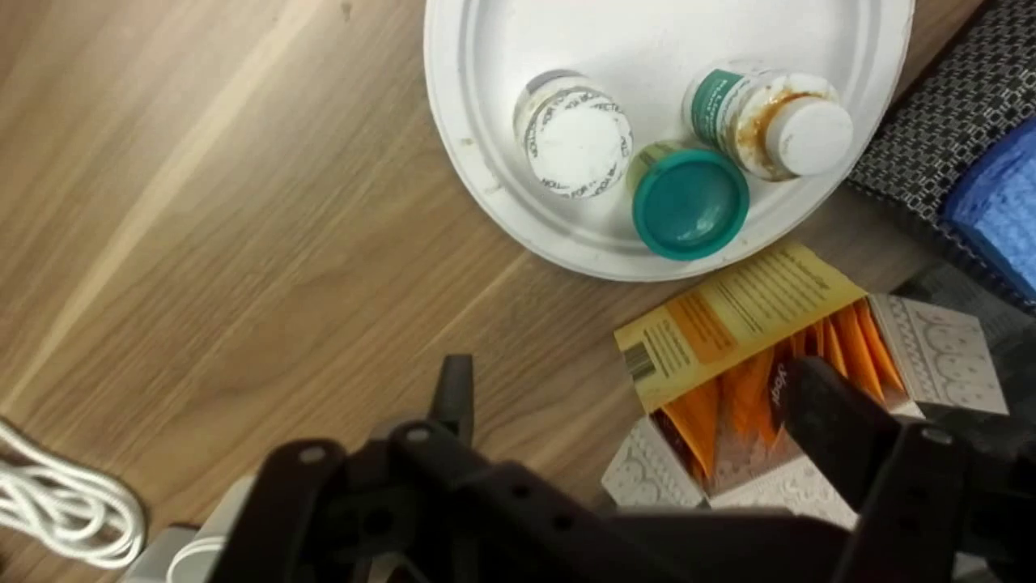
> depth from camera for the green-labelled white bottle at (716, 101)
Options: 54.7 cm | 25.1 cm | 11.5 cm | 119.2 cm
25.1 cm
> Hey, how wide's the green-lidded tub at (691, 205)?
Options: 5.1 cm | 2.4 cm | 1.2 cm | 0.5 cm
5.1 cm
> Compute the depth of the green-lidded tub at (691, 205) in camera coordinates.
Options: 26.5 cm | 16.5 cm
26.5 cm
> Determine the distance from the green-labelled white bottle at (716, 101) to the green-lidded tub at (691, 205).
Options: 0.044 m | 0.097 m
0.044 m
